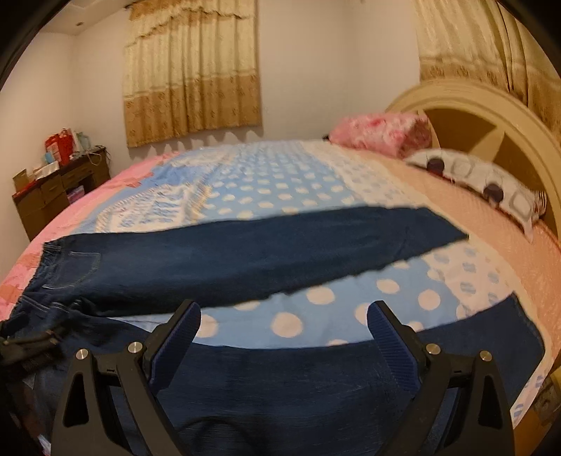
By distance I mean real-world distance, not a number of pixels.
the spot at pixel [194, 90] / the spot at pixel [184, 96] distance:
11 centimetres
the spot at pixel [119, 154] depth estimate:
177 centimetres
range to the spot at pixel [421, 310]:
20 centimetres
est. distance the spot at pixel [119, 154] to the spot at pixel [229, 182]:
223 centimetres
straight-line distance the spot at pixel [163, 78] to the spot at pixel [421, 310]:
248 centimetres
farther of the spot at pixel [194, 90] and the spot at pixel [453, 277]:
The spot at pixel [194, 90]
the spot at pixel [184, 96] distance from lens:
159 centimetres
